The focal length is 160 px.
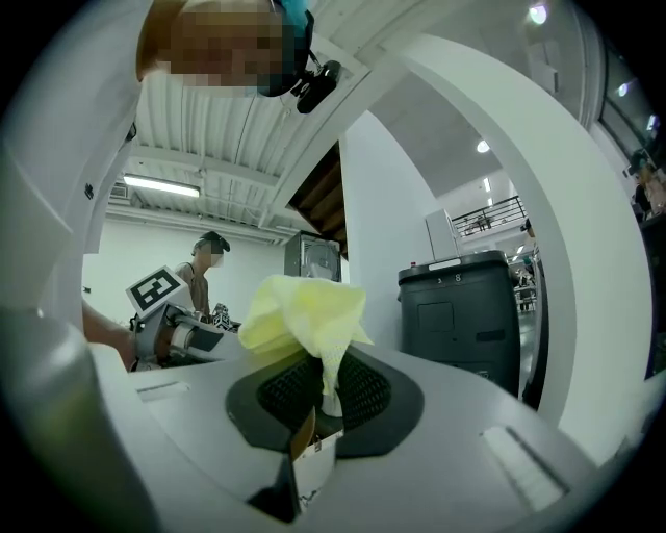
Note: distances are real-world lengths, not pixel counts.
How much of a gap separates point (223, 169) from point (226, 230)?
4.886 ft

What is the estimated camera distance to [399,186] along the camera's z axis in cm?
157.7

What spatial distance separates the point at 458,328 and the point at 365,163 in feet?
4.56

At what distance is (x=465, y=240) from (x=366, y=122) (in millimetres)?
4569

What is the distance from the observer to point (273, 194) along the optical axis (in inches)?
80.57

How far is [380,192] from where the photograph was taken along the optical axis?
1252mm

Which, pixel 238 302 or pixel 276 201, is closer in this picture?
pixel 276 201

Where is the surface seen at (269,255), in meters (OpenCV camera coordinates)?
(-1.451, -0.192, 3.428)

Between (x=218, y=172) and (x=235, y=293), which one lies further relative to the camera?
(x=235, y=293)

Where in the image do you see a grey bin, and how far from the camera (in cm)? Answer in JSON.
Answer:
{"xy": [468, 313], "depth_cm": 48.9}

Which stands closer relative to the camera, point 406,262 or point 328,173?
point 406,262

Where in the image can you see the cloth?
(304,313)

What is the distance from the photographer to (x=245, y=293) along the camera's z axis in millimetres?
2923

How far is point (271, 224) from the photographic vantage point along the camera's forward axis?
9.562ft

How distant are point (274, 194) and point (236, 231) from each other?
1458 mm

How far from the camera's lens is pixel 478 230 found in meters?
4.06

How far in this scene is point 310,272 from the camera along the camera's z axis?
5.496 ft

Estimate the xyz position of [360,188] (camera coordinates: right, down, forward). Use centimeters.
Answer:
(20.4, -54.9, 107.6)

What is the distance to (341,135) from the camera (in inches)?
48.96
